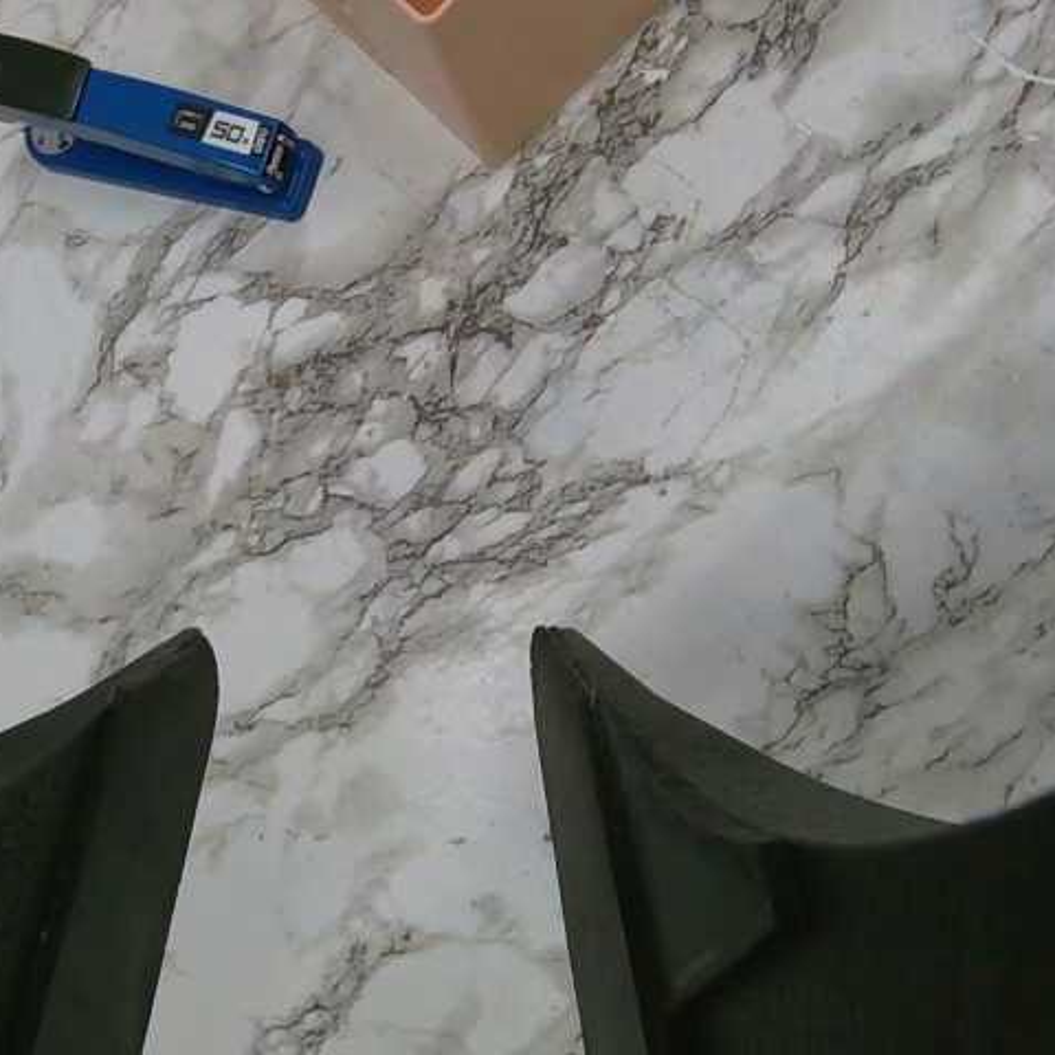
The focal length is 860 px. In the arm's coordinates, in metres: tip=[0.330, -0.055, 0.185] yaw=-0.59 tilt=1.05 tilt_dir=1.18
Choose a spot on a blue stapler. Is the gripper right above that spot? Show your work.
Blue stapler: at (143, 143)
Where the gripper would land: (548, 651)
Offset right in the picture ≈ -0.143 m
Offset up in the picture ≈ 0.197 m
Picture right, in the arm's axes = (cos(yaw), sin(yaw)) = (cos(-0.59), sin(-0.59)) = (0.831, -0.556)
Picture up, in the arm's axes = (-sin(yaw), cos(yaw)) = (0.556, 0.831)
Move = offset right × picture right + offset up × picture up = -0.143 × (0.831, -0.556) + 0.197 × (0.556, 0.831) = (-0.009, 0.243) m
New position = tip + move = (0.330, -0.055) + (-0.009, 0.243) = (0.321, 0.188) m
Length of the move = √((-0.009)² + 0.243²) = 0.243 m
Lined up (within 0.02 m)? 0.243 ≥ 0.02, so no
